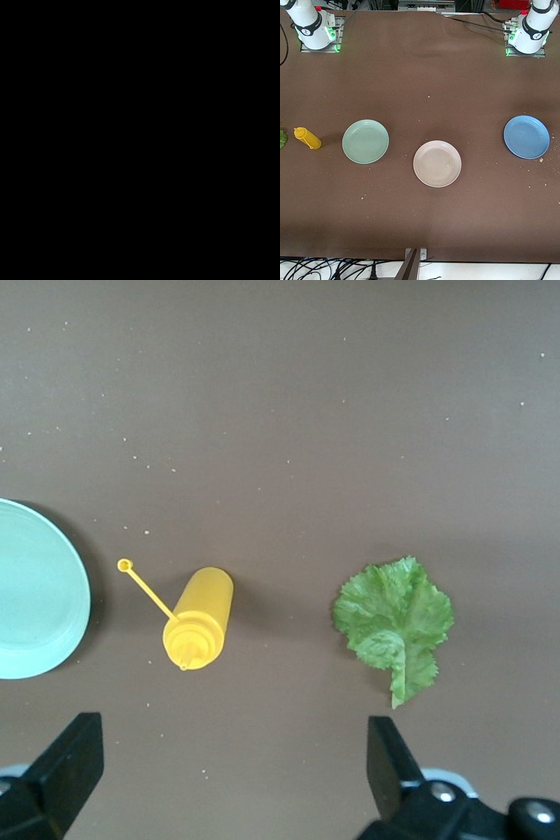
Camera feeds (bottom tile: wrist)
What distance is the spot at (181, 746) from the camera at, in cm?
53.4cm.

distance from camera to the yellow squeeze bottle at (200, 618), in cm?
34.8cm.

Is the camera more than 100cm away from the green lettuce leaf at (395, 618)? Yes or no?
No.

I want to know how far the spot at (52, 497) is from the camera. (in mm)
464mm.

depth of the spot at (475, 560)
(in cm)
48.1cm.

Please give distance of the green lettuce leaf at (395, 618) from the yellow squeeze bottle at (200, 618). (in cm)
23.0cm.

